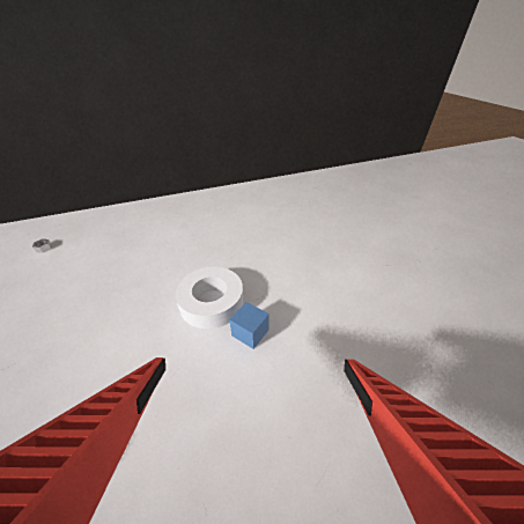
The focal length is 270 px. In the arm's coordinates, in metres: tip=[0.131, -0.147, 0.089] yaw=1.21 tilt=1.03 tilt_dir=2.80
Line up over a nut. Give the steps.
Nut: pixel (42, 245)
Spot straight below the gripper: (257, 414)
Gap right in the image ≈ -0.255 m
Gap up in the image ≈ 0.184 m
Image right, in the arm's axes = (cos(yaw), sin(yaw)) = (cos(1.21), sin(1.21)) = (0.353, 0.936)
Image up, in the arm's axes = (-sin(yaw), cos(yaw)) = (-0.936, 0.353)
Move = gap right × image right + gap up × image up = -0.255 × (0.353, 0.936) + 0.184 × (-0.936, 0.353) = (-0.262, -0.174) m
New position = tip + move = (0.131, -0.147) + (-0.262, -0.174) = (-0.131, -0.321) m
Length of the move = √((-0.262)² + (-0.174)²) = 0.315 m
Already lined up (within 0.02 m)? 0.315 ≥ 0.02, so no
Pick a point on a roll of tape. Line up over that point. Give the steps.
Roll of tape: pixel (209, 310)
Spot straight below the gripper: (257, 414)
Gap right in the image ≈ -0.042 m
Gap up in the image ≈ 0.077 m
Image right, in the arm's axes = (cos(yaw), sin(yaw)) = (cos(1.21), sin(1.21)) = (0.353, 0.936)
Image up, in the arm's axes = (-sin(yaw), cos(yaw)) = (-0.936, 0.353)
Move = gap right × image right + gap up × image up = -0.042 × (0.353, 0.936) + 0.077 × (-0.936, 0.353) = (-0.087, -0.012) m
New position = tip + move = (0.131, -0.147) + (-0.087, -0.012) = (0.044, -0.159) m
Length of the move = √((-0.087)² + (-0.012)²) = 0.088 m
Already lined up (within 0.02 m)? 0.088 ≥ 0.02, so no
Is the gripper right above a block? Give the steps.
Block: pixel (249, 324)
Spot straight below the gripper: (257, 414)
Gap right in the image ≈ -0.007 m
Gap up in the image ≈ 0.059 m
Image right, in the arm's axes = (cos(yaw), sin(yaw)) = (cos(1.21), sin(1.21)) = (0.353, 0.936)
Image up, in the arm's axes = (-sin(yaw), cos(yaw)) = (-0.936, 0.353)
Move = gap right × image right + gap up × image up = -0.007 × (0.353, 0.936) + 0.059 × (-0.936, 0.353) = (-0.058, 0.014) m
New position = tip + move = (0.131, -0.147) + (-0.058, 0.014) = (0.073, -0.133) m
Length of the move = √((-0.058)² + 0.014²) = 0.060 m
Lined up (within 0.02 m)? 0.060 ≥ 0.02, so no
